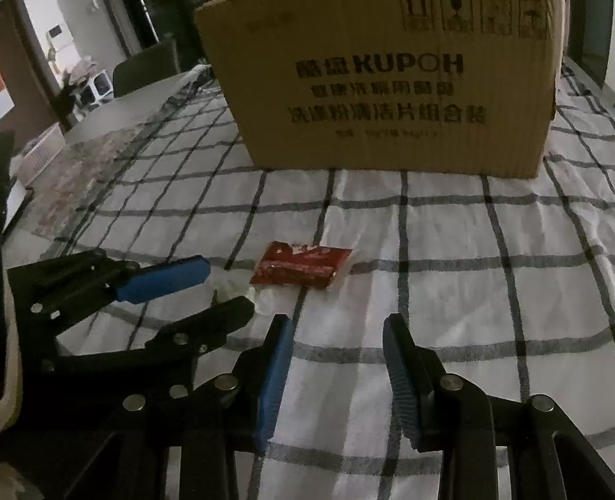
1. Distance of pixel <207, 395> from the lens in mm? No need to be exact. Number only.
76
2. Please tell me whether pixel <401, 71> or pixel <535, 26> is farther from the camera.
pixel <401, 71>
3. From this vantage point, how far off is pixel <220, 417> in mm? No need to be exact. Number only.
68
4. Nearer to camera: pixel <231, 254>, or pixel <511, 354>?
pixel <511, 354>
